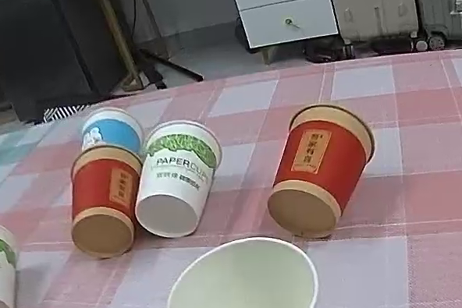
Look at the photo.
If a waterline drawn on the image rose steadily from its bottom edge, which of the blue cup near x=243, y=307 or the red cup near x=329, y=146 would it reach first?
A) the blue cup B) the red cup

A)

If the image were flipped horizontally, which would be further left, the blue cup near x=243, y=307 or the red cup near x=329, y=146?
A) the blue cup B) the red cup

B)

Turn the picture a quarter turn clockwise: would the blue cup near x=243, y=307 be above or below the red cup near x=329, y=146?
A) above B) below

A)

